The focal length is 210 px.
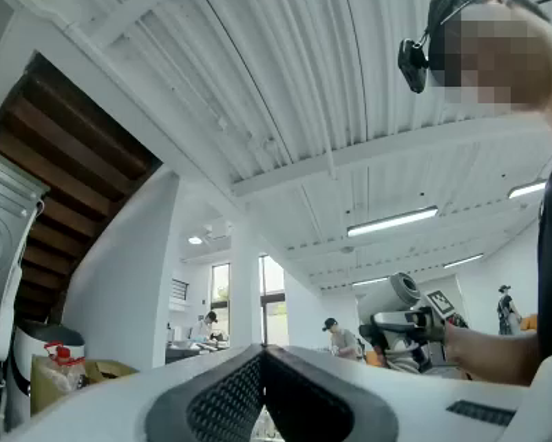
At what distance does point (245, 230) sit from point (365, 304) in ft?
6.376

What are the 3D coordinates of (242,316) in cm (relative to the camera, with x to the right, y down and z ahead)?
(-30.1, 87.9, 178.0)

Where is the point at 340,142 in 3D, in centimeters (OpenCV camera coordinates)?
(60.4, -73.7, 187.8)

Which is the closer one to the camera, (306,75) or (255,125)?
(306,75)

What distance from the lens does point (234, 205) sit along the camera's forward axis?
2110 millimetres

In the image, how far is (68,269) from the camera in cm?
149.2

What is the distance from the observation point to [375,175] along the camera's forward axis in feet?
7.453

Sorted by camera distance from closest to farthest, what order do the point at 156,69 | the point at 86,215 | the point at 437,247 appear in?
the point at 156,69, the point at 86,215, the point at 437,247

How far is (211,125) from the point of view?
1.601 metres

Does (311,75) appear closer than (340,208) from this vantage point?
Yes

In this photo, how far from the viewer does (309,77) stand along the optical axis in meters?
1.343

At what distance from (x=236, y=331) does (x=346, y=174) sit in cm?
197.1

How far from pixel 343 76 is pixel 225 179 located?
1331 mm

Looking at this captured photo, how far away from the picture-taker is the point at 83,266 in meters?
1.757

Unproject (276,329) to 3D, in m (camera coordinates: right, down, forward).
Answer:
(0.024, 2.450, 4.302)

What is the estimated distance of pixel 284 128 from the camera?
171.6cm

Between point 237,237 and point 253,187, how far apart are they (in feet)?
1.904

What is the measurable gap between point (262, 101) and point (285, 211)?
4.969ft

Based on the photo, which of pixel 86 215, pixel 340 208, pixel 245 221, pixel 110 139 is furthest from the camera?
pixel 340 208

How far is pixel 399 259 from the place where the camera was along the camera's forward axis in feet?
14.382

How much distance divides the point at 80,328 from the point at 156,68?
230.4 cm

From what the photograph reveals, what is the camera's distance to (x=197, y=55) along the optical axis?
3.700ft

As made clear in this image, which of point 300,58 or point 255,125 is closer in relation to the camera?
point 300,58
